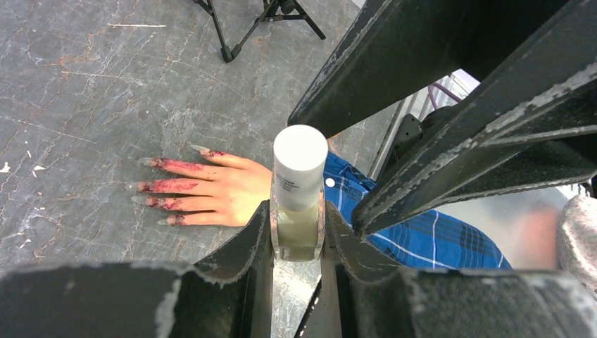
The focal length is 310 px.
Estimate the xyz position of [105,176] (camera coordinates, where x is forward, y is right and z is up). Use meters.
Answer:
(0.329, -0.215, -0.007)

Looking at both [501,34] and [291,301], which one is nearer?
[501,34]

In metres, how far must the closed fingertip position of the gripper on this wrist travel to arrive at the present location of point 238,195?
0.214

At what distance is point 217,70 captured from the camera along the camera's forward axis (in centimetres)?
43.3

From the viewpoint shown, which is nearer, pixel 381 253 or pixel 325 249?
pixel 381 253

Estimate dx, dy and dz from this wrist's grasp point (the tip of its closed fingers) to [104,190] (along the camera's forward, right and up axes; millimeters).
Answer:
(175, -211, -3)

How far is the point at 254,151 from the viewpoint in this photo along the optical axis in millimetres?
417

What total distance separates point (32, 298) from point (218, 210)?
1.053 feet

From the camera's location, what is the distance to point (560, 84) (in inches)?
2.23

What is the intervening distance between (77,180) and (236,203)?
0.165 meters

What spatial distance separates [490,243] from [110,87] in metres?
0.564

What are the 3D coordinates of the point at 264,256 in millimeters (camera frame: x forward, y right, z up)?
(89, -11, -25)

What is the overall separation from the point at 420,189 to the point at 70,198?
35.5 centimetres

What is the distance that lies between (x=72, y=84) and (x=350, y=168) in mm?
358

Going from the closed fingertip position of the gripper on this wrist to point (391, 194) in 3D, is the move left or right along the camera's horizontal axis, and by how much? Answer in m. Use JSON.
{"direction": "right", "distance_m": 0.023}

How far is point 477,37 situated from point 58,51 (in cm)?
43.0

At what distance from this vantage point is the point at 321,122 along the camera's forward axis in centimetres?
9.5

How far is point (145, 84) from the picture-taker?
38.1 cm

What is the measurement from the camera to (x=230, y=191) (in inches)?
13.71

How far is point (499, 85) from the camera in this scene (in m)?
0.062

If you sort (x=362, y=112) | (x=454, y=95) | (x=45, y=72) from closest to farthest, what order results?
(x=362, y=112) < (x=45, y=72) < (x=454, y=95)

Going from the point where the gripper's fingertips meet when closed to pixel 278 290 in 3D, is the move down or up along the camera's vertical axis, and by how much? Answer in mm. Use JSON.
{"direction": "down", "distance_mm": 128}

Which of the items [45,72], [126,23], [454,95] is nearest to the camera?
[45,72]

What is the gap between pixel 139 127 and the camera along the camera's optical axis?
36.1 cm

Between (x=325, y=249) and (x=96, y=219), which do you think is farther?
(x=96, y=219)

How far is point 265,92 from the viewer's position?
0.455 m

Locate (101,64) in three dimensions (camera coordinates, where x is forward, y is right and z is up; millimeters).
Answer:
(365, -245, 128)
